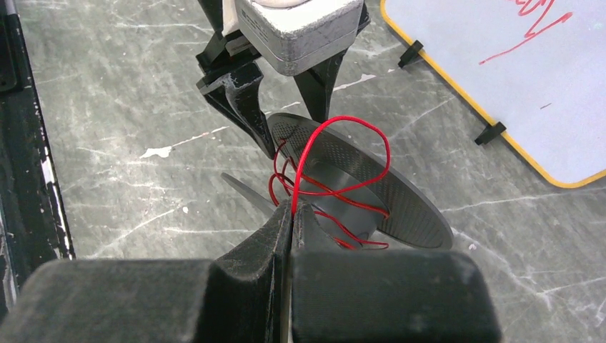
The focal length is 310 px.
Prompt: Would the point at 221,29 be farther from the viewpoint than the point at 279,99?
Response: No

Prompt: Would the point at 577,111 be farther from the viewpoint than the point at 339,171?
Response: Yes

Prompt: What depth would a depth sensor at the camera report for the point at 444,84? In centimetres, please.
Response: 43.9 centimeters

